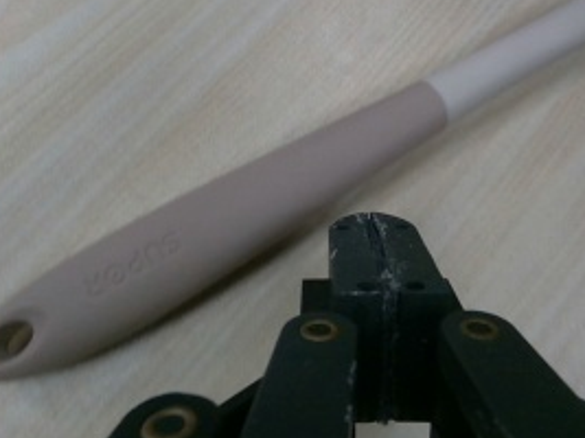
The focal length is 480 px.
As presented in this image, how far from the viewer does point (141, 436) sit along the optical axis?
5.6 centimetres

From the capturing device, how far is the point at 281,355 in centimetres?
6.5

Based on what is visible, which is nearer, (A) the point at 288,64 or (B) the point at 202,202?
(B) the point at 202,202

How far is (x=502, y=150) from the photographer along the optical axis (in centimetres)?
13.5

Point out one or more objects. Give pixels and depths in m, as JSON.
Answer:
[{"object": "taupe grip", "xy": [228, 228], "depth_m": 0.118}]

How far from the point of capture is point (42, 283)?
4.60 inches

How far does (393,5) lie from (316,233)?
7.6cm

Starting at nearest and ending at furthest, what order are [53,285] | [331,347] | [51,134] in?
[331,347] → [53,285] → [51,134]

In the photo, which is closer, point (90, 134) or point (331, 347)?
point (331, 347)

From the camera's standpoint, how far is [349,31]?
0.143 metres

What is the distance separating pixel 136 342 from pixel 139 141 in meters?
0.054

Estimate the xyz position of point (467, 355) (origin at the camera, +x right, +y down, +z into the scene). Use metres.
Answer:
(0.024, 0.019, 0.063)

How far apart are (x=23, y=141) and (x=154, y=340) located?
66 millimetres

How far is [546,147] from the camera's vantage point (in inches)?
5.31

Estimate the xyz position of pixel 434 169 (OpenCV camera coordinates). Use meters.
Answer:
(0.041, -0.014, 0.133)

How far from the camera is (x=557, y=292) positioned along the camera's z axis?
12.6 centimetres

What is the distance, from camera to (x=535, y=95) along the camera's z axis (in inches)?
5.44

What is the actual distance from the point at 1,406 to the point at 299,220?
0.281ft
